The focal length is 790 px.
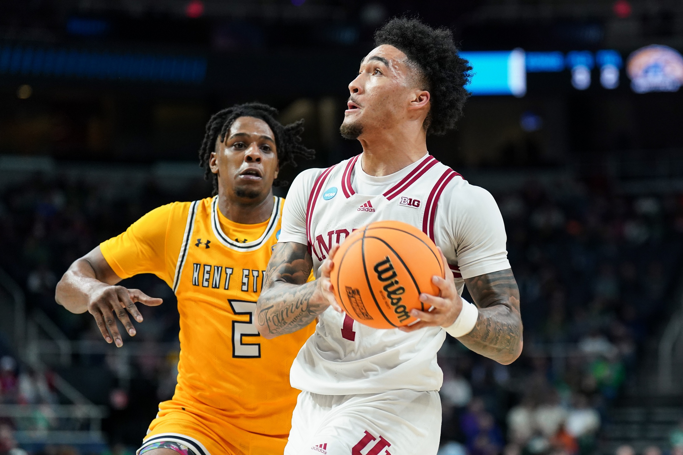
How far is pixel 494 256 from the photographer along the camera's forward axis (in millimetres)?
3326

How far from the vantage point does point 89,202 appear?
1873 cm

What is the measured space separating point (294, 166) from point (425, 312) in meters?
2.80

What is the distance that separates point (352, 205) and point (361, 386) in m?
0.80

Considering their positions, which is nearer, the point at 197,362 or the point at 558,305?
the point at 197,362

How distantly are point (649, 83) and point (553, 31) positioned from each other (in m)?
2.70

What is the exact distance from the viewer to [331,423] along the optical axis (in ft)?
10.8

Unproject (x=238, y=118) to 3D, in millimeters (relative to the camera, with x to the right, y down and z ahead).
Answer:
(-668, -702, 5090)

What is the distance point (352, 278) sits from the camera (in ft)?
9.50

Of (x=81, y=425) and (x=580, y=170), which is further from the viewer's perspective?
(x=580, y=170)

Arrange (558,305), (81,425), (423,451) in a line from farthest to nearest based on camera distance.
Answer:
(558,305), (81,425), (423,451)

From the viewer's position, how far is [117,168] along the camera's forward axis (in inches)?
832

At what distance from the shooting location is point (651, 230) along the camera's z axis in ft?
62.1

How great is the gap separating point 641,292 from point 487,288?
15.2m

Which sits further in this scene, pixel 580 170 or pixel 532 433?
pixel 580 170

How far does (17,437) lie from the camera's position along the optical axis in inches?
441

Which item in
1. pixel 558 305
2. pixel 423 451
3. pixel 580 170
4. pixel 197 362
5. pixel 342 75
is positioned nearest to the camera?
pixel 423 451

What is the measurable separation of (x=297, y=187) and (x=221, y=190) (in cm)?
128

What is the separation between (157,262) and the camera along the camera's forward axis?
15.8ft

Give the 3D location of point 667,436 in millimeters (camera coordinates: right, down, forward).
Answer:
(5989, 3848, 14469)

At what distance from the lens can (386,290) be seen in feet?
9.34

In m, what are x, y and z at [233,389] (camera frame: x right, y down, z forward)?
(-0.60, 0.90, 4.36)

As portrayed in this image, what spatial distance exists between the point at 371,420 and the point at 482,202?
103 cm
